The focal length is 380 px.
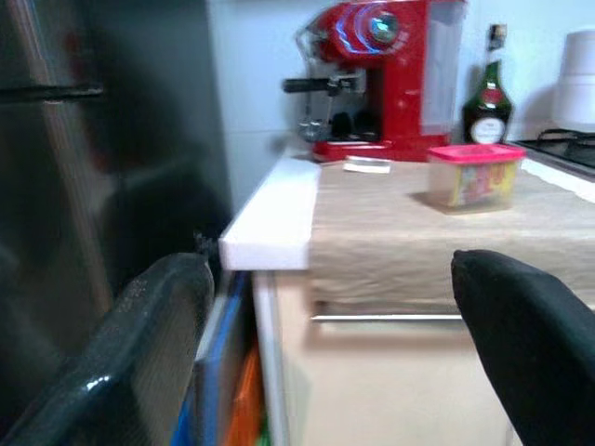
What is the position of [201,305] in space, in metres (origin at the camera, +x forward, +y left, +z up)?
(0.092, 0.024, -0.020)

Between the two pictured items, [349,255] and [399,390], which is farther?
[399,390]

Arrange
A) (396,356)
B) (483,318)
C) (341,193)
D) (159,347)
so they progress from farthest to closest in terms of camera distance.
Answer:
(341,193)
(396,356)
(483,318)
(159,347)

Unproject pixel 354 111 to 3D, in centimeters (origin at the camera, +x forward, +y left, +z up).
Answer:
(83.6, -12.0, 24.8)

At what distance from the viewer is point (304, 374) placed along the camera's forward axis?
45.5 centimetres

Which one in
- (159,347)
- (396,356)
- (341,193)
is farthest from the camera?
(341,193)

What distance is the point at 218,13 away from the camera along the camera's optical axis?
83.2 centimetres

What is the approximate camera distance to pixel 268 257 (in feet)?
1.271

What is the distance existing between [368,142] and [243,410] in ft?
1.599

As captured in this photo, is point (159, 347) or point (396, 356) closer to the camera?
point (159, 347)

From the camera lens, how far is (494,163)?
40.7 cm

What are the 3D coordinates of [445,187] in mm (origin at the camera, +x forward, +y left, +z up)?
(422, -162, 40)

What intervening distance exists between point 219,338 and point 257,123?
632 millimetres

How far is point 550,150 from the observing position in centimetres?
70.4

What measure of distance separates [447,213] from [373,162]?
10.51 inches

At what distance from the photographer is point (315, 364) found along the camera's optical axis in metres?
0.448

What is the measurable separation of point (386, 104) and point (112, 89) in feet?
1.437

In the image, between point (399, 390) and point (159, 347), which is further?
point (399, 390)

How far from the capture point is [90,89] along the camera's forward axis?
1.278ft

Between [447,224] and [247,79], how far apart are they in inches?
25.09

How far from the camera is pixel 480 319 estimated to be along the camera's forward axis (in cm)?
8.8

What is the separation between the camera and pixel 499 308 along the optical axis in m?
0.080

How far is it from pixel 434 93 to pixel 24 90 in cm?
58.6
